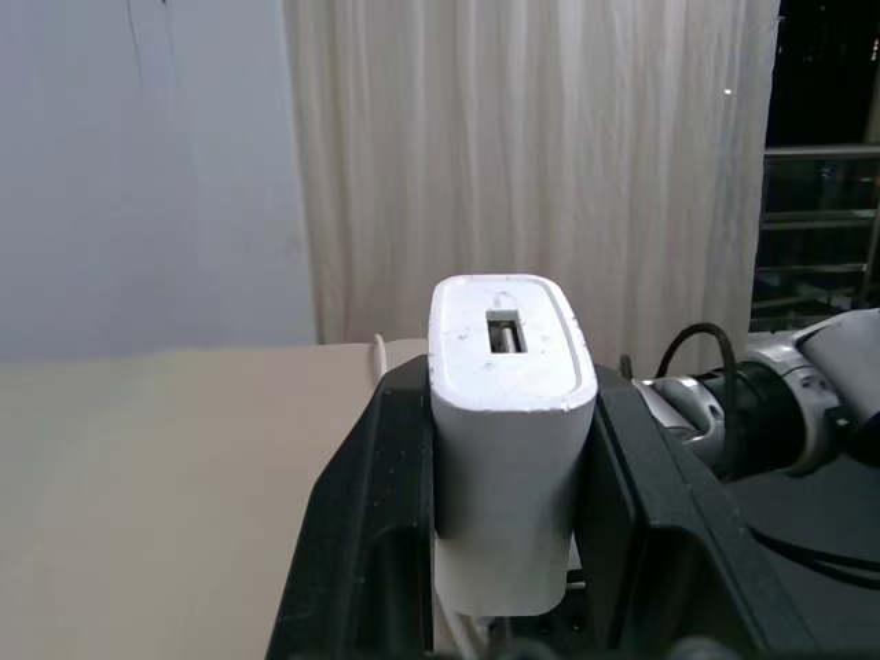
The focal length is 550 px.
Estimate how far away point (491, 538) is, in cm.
8.0
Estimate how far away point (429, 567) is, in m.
0.062
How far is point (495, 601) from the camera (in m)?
0.088
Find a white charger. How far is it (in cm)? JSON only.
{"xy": [509, 356], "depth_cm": 7.7}
